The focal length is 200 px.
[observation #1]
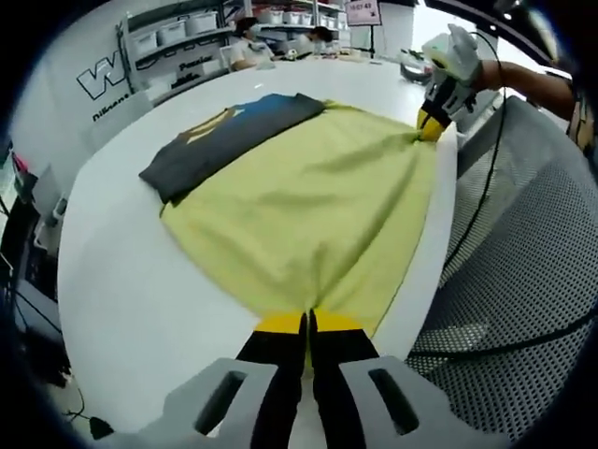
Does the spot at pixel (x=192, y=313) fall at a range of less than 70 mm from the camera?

no

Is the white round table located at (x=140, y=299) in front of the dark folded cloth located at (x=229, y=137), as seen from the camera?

yes

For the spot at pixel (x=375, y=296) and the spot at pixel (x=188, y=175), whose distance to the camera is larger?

The spot at pixel (x=188, y=175) is further.

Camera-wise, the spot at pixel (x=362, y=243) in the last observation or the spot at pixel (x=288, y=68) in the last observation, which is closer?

The spot at pixel (x=362, y=243) in the last observation is nearer the lens.

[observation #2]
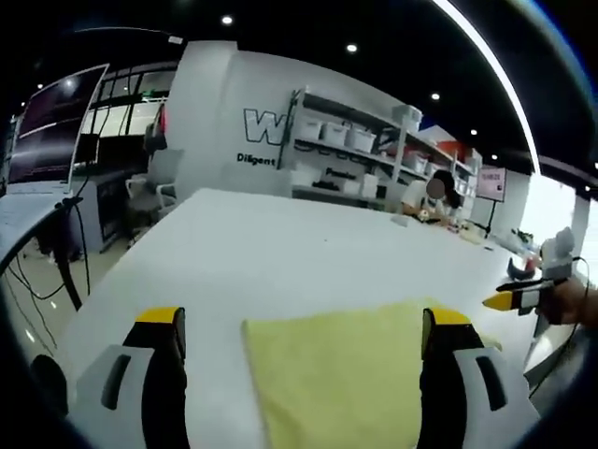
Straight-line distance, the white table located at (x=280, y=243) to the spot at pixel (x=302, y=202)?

Somewhere around 591 mm.

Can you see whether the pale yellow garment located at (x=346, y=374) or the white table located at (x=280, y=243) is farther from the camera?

The white table, by depth.

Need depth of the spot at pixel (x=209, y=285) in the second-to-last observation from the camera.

136 mm or so.

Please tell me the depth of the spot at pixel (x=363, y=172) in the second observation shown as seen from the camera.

I'd say 3111 mm.

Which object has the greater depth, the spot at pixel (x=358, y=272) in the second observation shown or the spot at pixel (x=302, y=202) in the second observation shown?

That would be the spot at pixel (x=302, y=202) in the second observation shown.

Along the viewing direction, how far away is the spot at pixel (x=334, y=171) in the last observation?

About 2952 mm.

